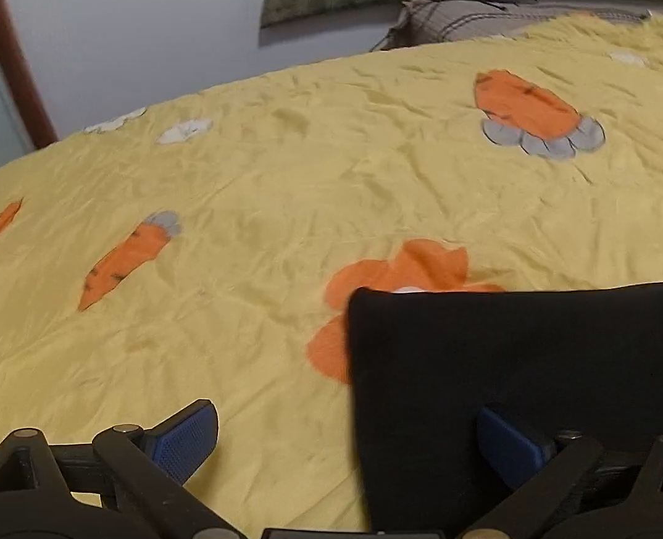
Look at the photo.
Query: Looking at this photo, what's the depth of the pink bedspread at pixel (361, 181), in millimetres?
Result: I don't see a pink bedspread.
Query: Can you tell how far the yellow carrot-print bedspread at pixel (266, 206) is from the camera, in millimetres?
Result: About 306 mm
